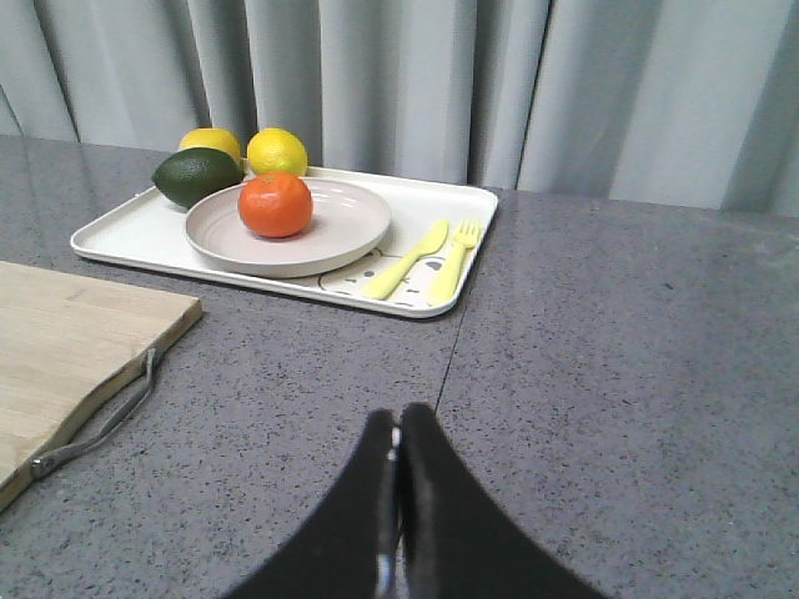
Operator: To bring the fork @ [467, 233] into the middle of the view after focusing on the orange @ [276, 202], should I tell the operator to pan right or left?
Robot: right
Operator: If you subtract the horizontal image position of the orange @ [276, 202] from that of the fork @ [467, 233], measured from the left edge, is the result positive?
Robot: yes
